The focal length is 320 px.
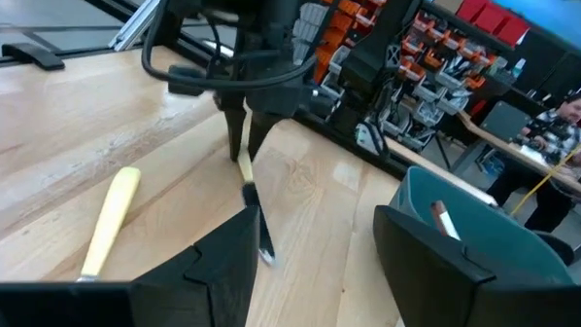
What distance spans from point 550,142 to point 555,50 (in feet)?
7.142

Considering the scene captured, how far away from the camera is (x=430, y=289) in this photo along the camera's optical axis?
0.072 meters

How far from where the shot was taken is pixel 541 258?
1.211 feet

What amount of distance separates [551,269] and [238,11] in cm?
43.2

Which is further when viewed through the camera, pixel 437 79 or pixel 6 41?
pixel 437 79

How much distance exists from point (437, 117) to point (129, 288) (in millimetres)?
2140

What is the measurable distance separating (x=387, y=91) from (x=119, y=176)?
0.420 metres

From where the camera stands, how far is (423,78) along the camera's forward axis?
6.245 feet

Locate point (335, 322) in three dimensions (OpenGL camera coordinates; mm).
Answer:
(37, -132, -261)

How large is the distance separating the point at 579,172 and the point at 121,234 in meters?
2.652

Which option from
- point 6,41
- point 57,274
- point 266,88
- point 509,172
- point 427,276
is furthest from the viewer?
point 509,172

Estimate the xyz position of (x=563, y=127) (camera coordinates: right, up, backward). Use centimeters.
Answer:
(189.7, 25.3, -219.6)

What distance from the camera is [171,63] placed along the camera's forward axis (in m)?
0.518

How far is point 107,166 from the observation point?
11.08 inches

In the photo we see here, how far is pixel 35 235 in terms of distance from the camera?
0.207m

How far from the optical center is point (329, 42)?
2.340 metres

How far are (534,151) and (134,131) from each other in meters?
2.370

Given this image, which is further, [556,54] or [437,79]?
[556,54]

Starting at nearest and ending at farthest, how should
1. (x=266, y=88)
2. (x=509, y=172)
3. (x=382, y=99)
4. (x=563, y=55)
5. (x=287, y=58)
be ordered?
1. (x=266, y=88)
2. (x=287, y=58)
3. (x=382, y=99)
4. (x=509, y=172)
5. (x=563, y=55)

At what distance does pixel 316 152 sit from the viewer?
49.4cm

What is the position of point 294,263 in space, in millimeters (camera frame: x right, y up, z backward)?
(4, -93, -293)

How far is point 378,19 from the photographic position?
0.468 m

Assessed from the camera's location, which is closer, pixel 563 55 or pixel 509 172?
pixel 509 172
